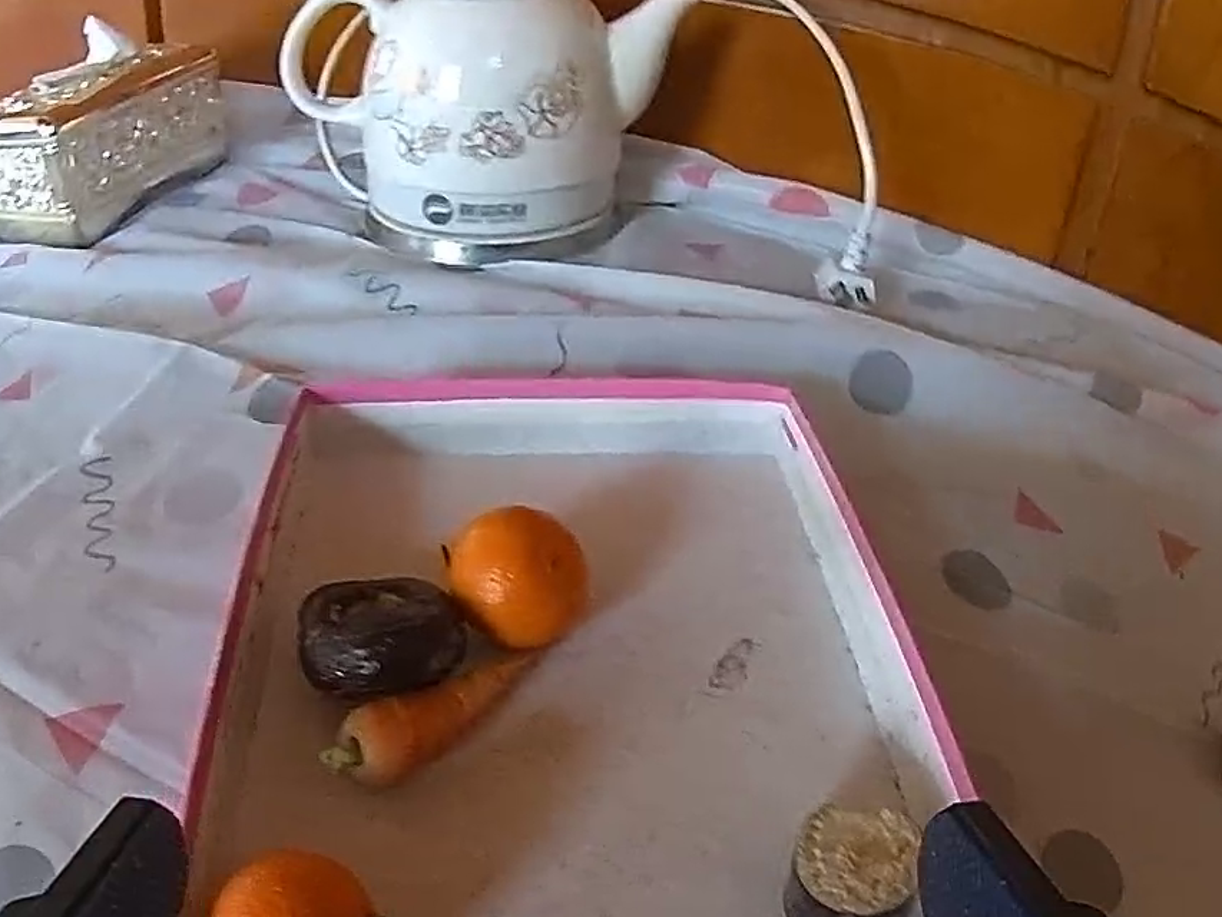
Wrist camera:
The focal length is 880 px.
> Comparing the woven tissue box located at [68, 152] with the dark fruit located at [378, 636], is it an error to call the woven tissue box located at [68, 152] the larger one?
no
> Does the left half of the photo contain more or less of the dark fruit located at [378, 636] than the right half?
more
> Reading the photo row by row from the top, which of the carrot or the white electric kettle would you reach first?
the white electric kettle
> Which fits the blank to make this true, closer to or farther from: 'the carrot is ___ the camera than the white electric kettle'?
closer to
